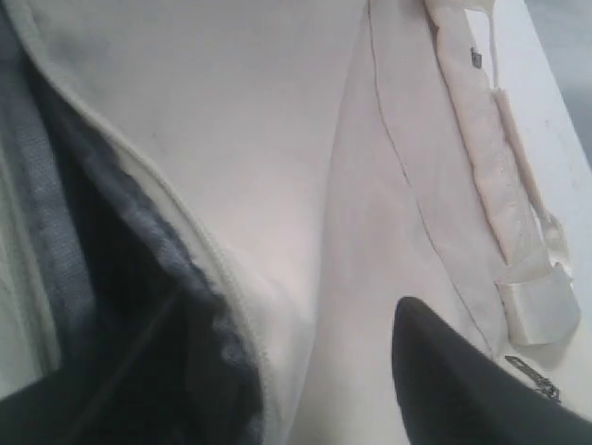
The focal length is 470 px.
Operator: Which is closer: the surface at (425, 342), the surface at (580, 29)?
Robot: the surface at (425, 342)
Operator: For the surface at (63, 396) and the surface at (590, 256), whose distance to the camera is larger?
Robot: the surface at (590, 256)
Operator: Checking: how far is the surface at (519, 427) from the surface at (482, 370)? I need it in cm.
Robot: 1.8 cm
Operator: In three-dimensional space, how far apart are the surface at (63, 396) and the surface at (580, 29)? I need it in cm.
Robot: 64.0 cm
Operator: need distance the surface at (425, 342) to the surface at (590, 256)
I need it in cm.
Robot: 48.2 cm
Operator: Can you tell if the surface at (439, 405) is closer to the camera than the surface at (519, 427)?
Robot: no
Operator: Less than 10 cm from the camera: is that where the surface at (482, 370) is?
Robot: yes
